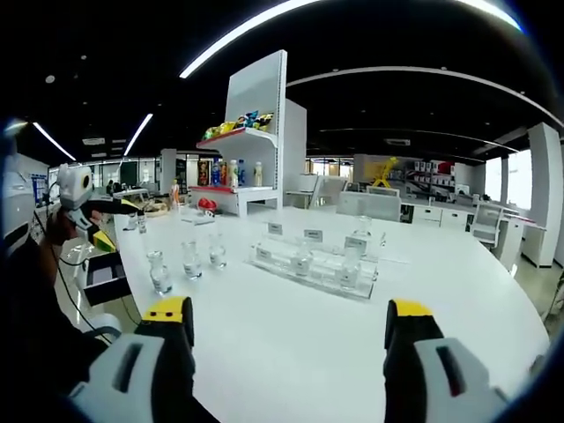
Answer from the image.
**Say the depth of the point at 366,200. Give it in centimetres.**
120.5cm or so.

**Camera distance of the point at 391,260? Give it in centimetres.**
About 51.9cm.

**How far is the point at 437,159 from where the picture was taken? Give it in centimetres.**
It's roughly 425.3cm from the lens.

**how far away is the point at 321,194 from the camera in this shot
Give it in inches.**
Roughly 66.1in from the viewpoint.

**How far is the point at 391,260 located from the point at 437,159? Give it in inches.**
They're about 235.0in apart.

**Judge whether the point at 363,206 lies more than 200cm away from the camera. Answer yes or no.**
No.

